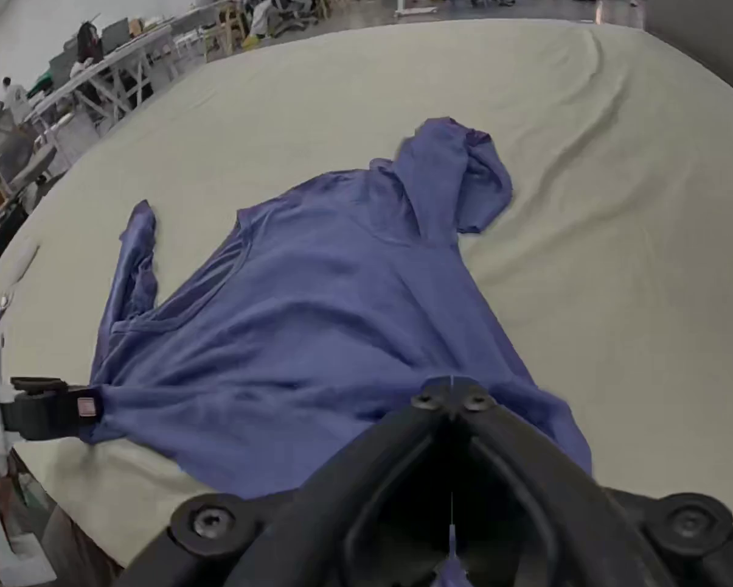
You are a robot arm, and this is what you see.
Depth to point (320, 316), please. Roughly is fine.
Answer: 28 centimetres
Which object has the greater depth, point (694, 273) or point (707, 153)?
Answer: Point (707, 153)
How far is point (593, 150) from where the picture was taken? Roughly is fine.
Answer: 35 centimetres
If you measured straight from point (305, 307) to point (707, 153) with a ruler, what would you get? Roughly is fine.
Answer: 56 centimetres
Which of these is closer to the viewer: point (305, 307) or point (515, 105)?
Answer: Point (305, 307)
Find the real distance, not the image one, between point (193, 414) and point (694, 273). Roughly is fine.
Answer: 45 centimetres
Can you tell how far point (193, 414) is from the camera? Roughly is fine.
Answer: 26 centimetres
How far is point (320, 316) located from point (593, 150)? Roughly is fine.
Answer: 39 centimetres
